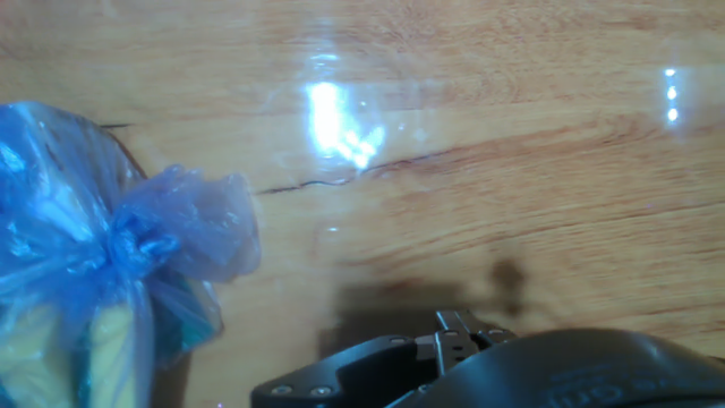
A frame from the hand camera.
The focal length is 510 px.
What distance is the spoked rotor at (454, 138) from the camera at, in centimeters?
not found
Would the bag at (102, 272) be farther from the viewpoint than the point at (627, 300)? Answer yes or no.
no
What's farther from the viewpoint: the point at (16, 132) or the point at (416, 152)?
point at (416, 152)
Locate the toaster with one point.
not in this picture
